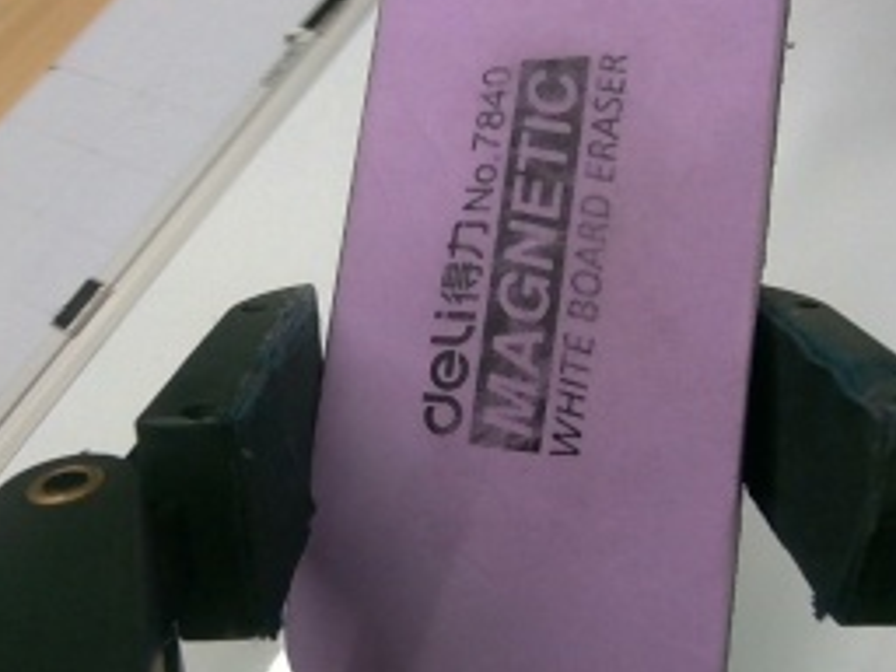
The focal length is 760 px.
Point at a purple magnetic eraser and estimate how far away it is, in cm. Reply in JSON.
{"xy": [512, 607], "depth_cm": 8.9}
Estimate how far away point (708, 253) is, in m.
0.09
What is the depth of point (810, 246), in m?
0.20
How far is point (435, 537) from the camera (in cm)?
9.2
